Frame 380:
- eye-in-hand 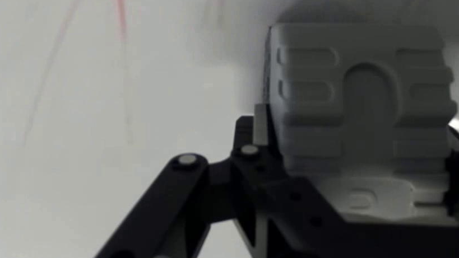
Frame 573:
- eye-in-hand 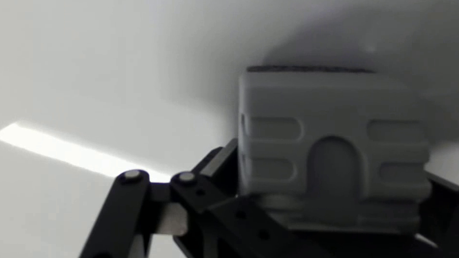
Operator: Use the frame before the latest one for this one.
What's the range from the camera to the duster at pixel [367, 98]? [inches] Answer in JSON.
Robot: {"value_in": 5.3}
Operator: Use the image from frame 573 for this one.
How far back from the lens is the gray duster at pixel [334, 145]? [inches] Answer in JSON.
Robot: {"value_in": 4.9}
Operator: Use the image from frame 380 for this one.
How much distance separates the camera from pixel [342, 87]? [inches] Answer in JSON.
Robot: {"value_in": 5.2}
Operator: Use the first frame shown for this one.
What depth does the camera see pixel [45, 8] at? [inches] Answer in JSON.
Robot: {"value_in": 6.8}
